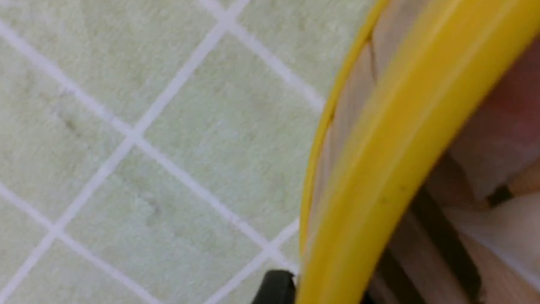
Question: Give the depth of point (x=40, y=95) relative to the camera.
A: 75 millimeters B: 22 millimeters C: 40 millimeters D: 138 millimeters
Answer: D

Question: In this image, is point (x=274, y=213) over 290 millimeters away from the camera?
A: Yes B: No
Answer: B

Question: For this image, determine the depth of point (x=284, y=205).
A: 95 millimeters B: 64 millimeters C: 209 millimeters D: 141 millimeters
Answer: D

